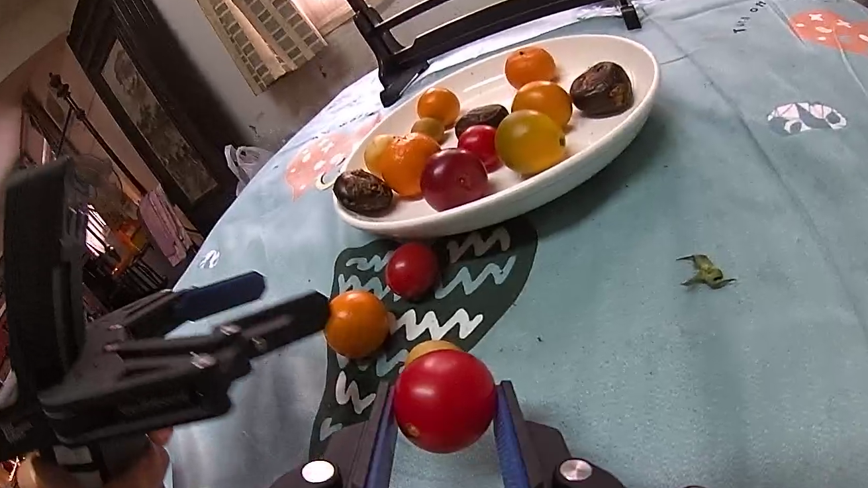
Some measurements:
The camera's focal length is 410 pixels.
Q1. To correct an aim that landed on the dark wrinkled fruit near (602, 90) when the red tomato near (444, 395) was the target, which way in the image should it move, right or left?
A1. left

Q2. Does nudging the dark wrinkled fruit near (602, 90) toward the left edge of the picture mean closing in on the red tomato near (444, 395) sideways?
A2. yes

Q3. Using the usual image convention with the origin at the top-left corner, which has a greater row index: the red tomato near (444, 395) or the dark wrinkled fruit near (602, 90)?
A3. the red tomato

